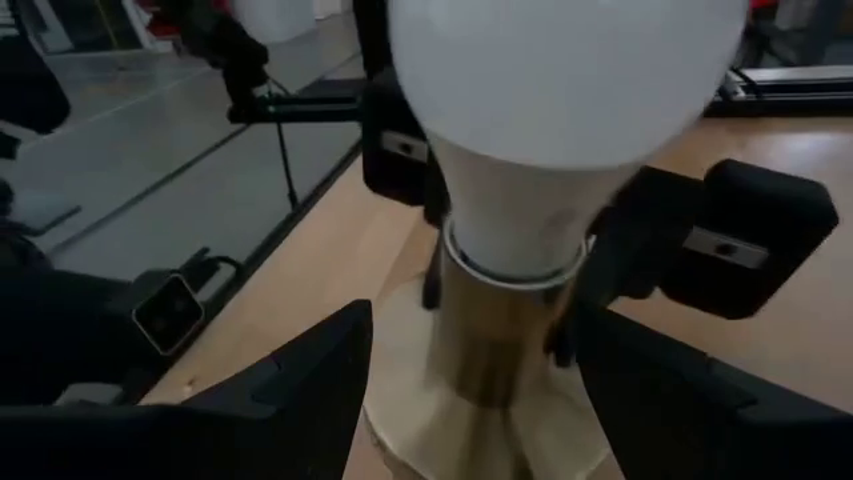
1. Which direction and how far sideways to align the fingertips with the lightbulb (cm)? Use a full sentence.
The left/right gap between the gripper fingers and the lightbulb measures 0.7 cm to the right.
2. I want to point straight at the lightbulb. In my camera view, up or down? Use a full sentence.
For the jaws to point directly at the lightbulb, the camera frame direction is up.
